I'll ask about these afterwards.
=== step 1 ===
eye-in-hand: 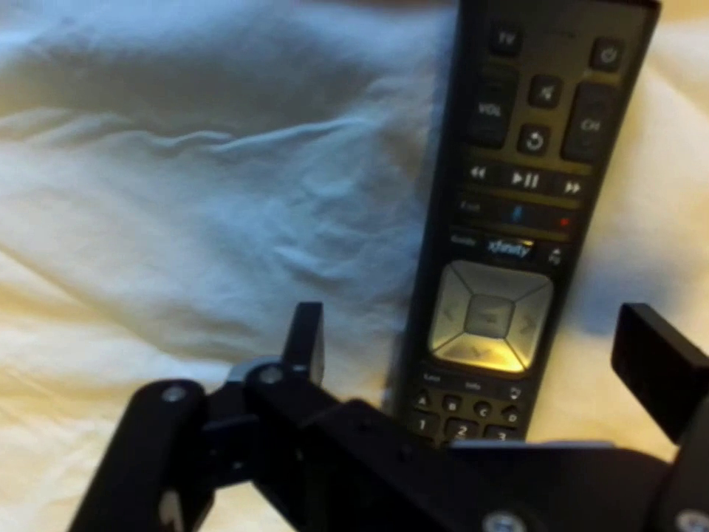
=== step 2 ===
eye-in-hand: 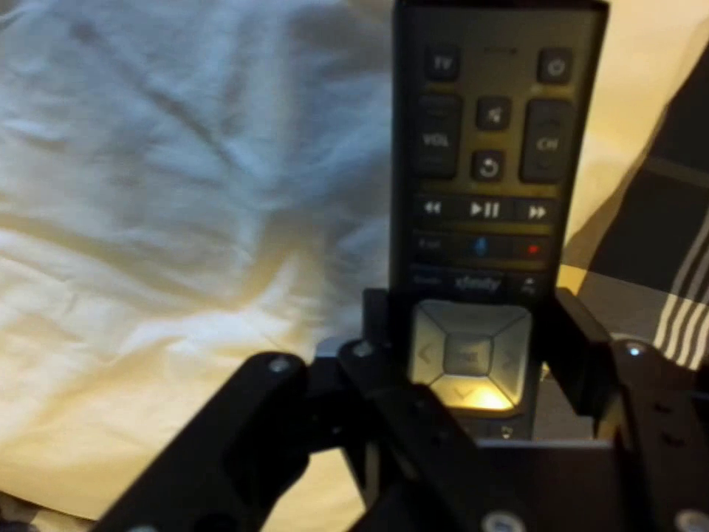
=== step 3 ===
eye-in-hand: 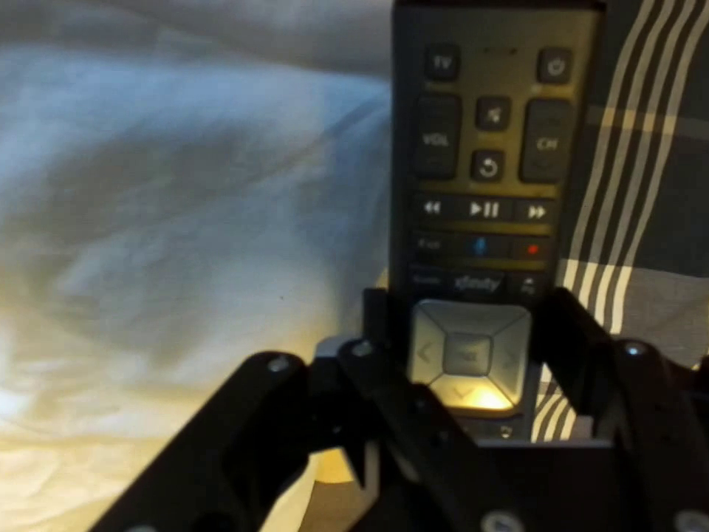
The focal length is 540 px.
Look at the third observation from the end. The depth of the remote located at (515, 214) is 15.4 cm.
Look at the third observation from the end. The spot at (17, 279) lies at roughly 19.4 cm from the camera.
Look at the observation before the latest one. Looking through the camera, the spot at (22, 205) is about 24.8 cm away.
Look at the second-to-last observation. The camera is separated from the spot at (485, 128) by 13.1 cm.
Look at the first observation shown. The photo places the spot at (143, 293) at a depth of 19.2 cm.
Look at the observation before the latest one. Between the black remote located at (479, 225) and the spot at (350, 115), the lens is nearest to the black remote located at (479, 225).
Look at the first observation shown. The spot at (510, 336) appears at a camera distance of 16.7 cm.
